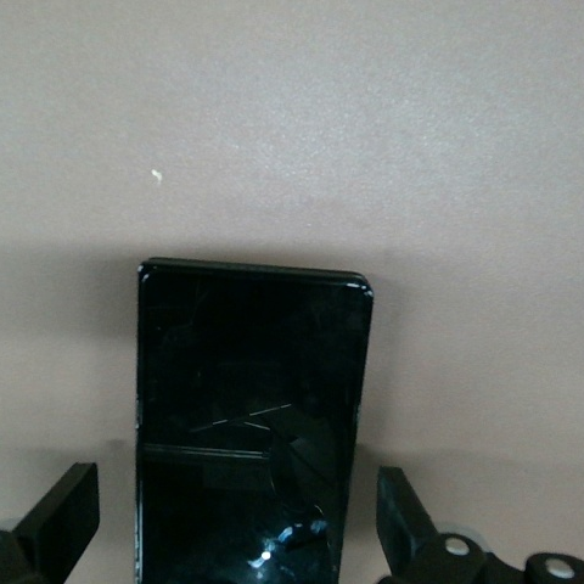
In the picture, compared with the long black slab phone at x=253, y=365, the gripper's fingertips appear lower.
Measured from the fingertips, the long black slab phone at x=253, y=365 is 2 in away.
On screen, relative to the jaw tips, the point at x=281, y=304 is higher.
